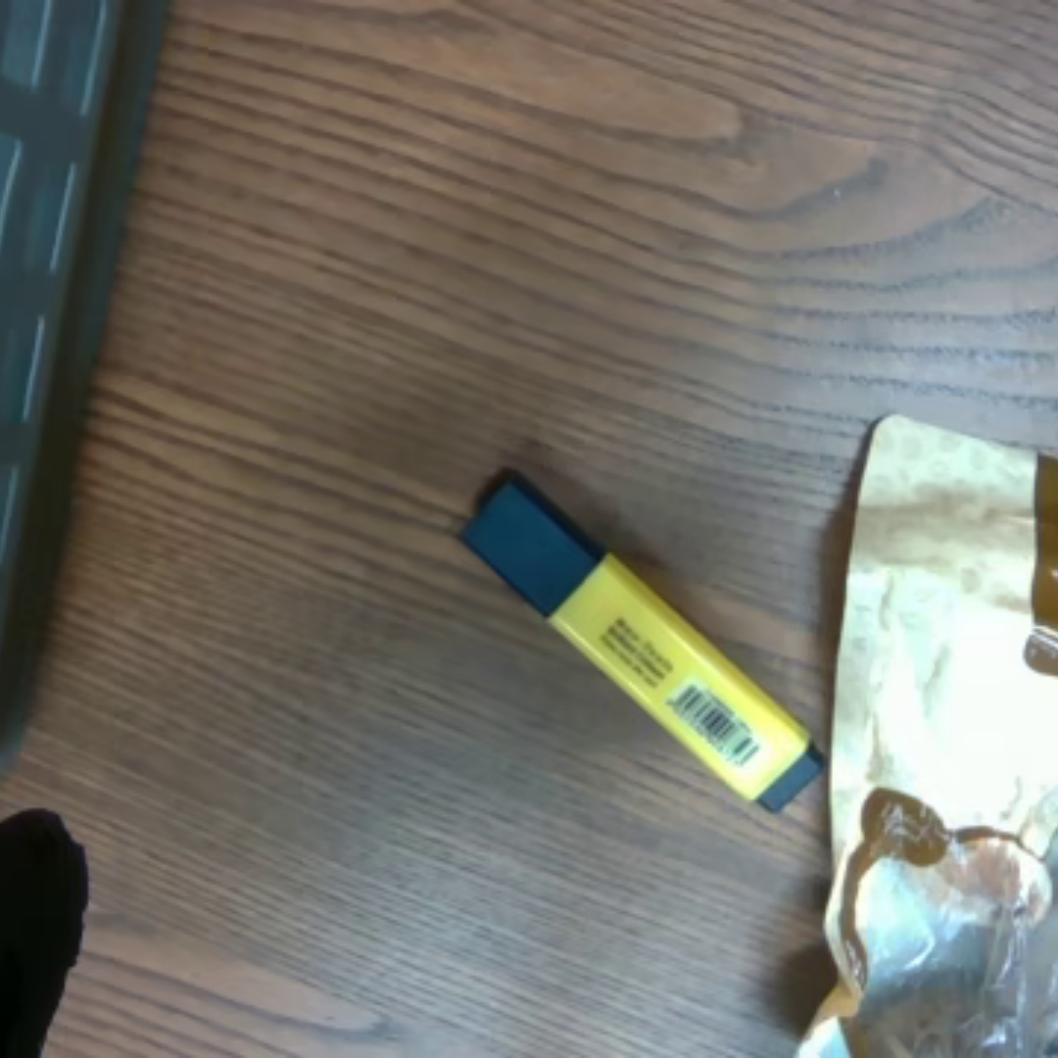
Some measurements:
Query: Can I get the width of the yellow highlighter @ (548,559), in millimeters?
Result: 24 mm
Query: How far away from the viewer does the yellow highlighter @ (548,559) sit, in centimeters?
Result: 25.1 cm
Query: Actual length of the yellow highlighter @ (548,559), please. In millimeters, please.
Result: 114 mm
